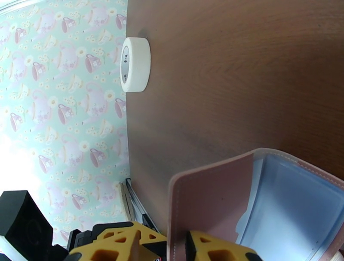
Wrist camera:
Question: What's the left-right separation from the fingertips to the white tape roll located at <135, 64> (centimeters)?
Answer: 6.0 to the left

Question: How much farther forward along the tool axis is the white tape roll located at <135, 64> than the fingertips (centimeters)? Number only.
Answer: 26.1

